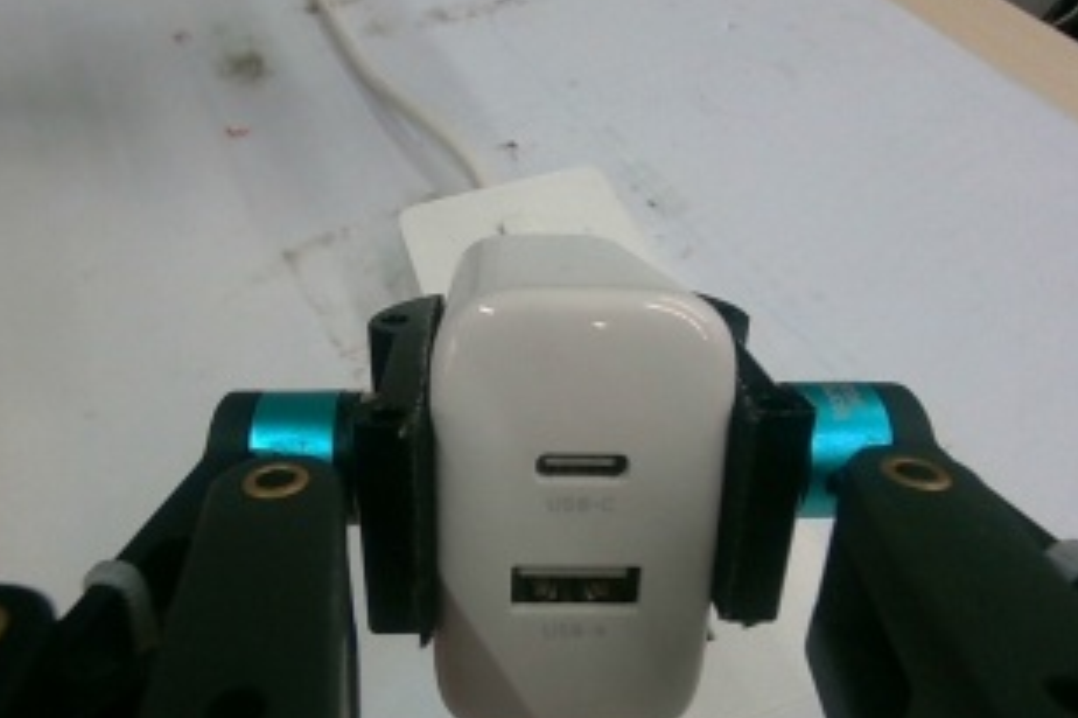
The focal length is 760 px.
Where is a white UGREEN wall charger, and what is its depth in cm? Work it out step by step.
Location: (586, 355)
Edges: (439, 485), (719, 485)
Span in the image = 719 - 439 = 280 px
Real span ~ 3.3 cm
Distance = focal length * real span / span in the image = 760 * 3.3 / 280 = 9.0 cm
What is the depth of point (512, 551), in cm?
9.1
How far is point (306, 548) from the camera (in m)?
0.07
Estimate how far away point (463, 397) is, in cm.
8.6
